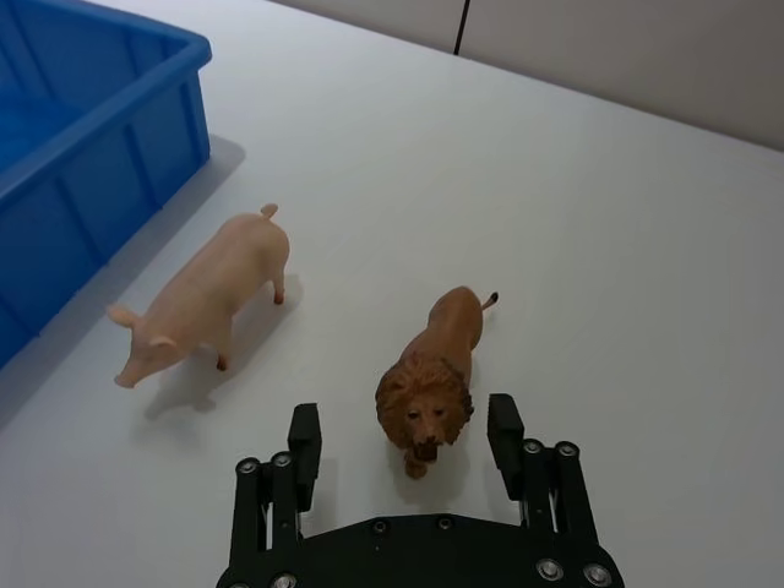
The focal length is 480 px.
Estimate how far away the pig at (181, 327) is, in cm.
19.3
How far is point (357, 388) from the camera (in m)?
0.22
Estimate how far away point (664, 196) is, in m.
0.35
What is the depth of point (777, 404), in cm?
24.1
